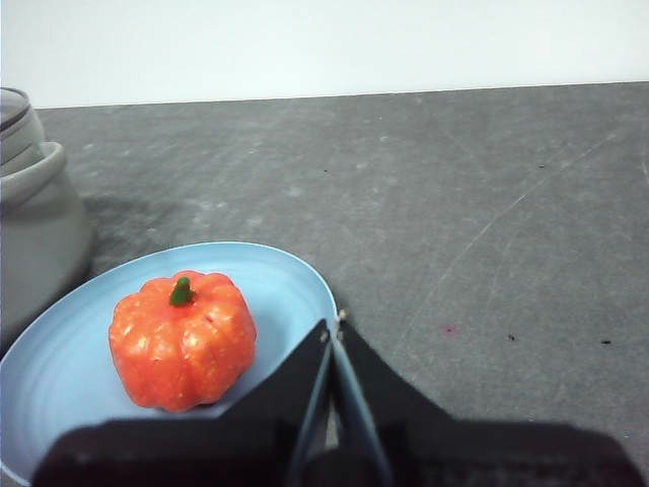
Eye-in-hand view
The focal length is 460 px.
**Question:** The plate at (61, 376) is it farther from camera than the spot at (340, 258)? Yes or no?
**Answer:** No.

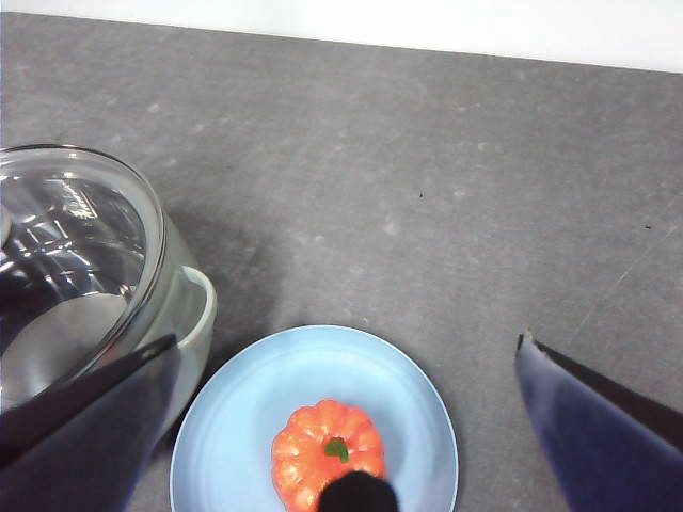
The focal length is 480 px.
**Question:** The pumpkin at (327, 463) is it farther from camera than the spot at (95, 278)? Yes or no?
**Answer:** No.

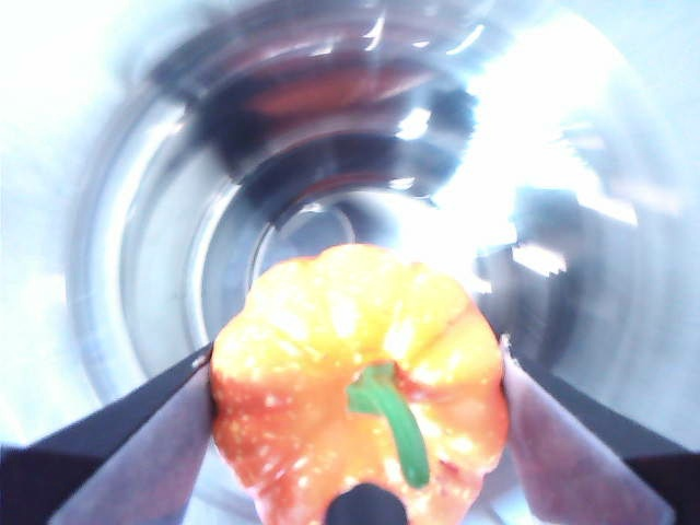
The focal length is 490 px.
**Question:** The spot at (594, 407) is it farther from camera than the steamer at (327, 164)? Yes or no?
**Answer:** No.

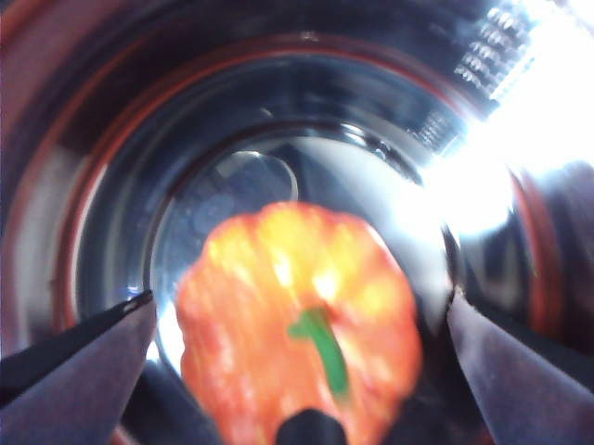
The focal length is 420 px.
**Question:** The spot at (398, 231) is it farther from camera than the spot at (147, 306)? Yes or no?
**Answer:** Yes.

